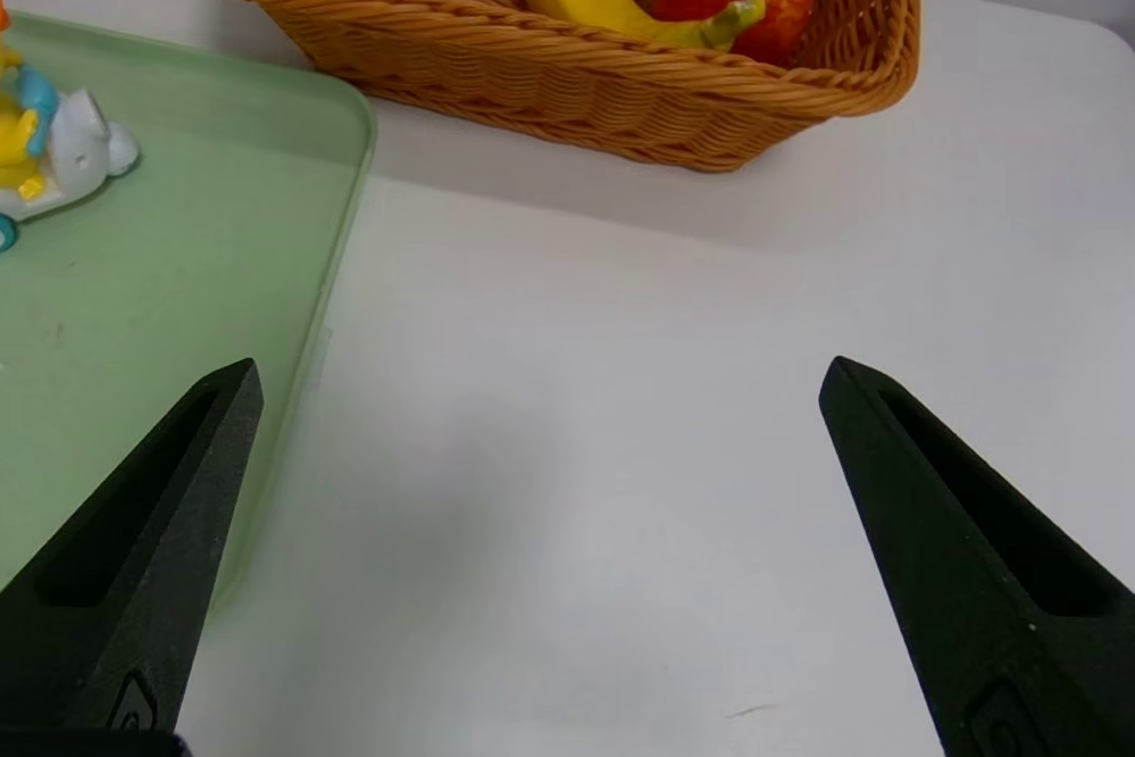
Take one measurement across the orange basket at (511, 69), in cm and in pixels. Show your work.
Real size ≈ 23.6 cm
Edge pixels: (358, 85), (910, 85)
Apparent size = 910 - 358 = 552 px
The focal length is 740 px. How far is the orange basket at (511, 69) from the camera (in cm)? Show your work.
Depth = focal length · real size / apparent size = 740 · 23.6 / 552 = 31.6 cm
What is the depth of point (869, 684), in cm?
28.0
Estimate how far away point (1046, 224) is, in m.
0.366
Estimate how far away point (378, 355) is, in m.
0.316
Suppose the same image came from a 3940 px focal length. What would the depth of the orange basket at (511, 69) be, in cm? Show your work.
Depth = focal length · real size / apparent size = 3940 · 23.6 / 552 = 168.4 cm
